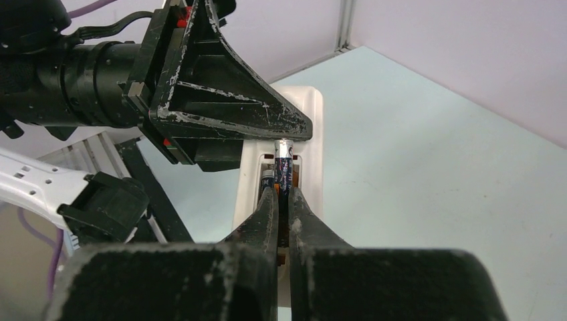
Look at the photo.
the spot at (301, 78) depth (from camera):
0.772 metres
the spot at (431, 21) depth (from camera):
0.691 metres
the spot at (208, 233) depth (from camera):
0.470 metres
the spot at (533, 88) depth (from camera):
0.590 metres
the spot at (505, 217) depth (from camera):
0.485 metres
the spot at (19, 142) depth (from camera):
0.558 metres
